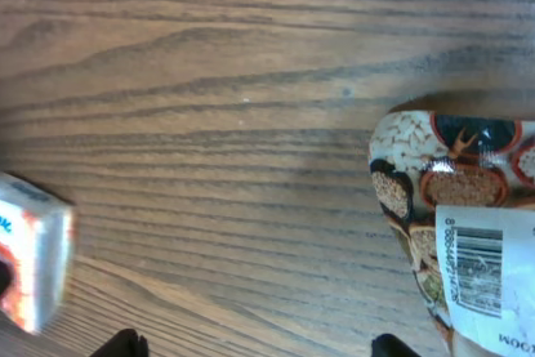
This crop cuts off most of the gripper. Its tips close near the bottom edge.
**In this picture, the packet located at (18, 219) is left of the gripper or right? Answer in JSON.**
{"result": "left"}

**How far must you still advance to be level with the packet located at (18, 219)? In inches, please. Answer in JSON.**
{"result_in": 4.1}

